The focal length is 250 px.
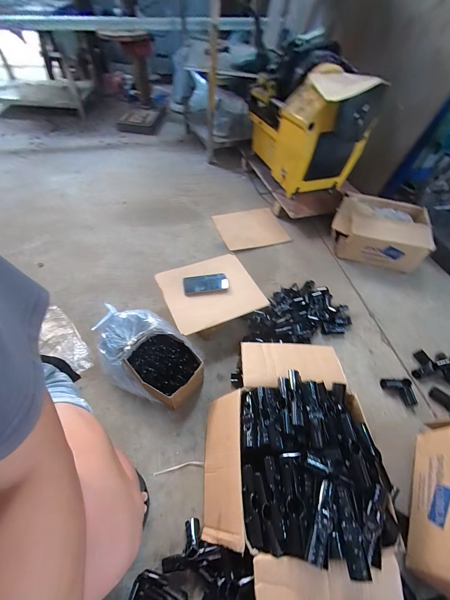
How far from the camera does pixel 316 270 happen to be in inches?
42.16

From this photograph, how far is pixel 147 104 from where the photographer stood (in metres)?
1.999

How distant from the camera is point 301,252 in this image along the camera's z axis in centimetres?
114.1

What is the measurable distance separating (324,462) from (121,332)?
59.3 cm

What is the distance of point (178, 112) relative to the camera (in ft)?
6.247

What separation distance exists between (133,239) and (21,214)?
65.0cm

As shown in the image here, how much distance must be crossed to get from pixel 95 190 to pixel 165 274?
0.892 meters

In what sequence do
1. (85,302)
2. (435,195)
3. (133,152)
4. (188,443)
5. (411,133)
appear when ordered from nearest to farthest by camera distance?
(188,443)
(85,302)
(411,133)
(435,195)
(133,152)

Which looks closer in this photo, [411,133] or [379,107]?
[379,107]

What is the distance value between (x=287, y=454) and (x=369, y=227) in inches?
36.39

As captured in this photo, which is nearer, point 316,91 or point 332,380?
point 332,380

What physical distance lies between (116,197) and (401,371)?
1.424m

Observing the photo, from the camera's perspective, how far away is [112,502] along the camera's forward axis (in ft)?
0.845

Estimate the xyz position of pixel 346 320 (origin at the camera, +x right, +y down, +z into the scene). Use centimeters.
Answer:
(43.0, 8.1, 90.3)

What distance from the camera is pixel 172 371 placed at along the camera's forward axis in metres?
0.698

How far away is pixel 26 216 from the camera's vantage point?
1.256m

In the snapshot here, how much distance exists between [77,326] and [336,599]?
0.914 metres

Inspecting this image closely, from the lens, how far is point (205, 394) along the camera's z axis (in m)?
0.722

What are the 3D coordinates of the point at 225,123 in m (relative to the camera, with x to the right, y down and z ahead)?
(-0.005, -0.989, 1.569)

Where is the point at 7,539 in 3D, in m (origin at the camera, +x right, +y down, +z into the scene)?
(-0.159, 0.176, 0.161)

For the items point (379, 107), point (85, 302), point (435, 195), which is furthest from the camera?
point (435, 195)

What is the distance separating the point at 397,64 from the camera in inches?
47.25

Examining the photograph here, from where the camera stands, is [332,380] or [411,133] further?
[411,133]
